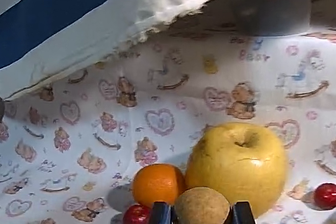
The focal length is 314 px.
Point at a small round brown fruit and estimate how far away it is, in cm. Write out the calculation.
Location: (202, 216)
Edges: (174, 211), (225, 221)
Size in pixels = sqrt((225 - 174)^2 + (221 - 211)^2) = 52 px
Real size ≈ 2.0 cm
Depth = focal length * real size / size in pixels = 314 * 2.0 / 52 = 12.1 cm
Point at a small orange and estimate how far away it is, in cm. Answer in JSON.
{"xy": [158, 185], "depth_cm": 26.8}
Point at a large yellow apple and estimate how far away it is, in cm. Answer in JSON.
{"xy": [237, 166], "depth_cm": 23.8}
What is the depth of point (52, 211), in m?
0.301
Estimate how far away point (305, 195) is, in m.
0.288
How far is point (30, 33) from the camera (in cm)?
28.5
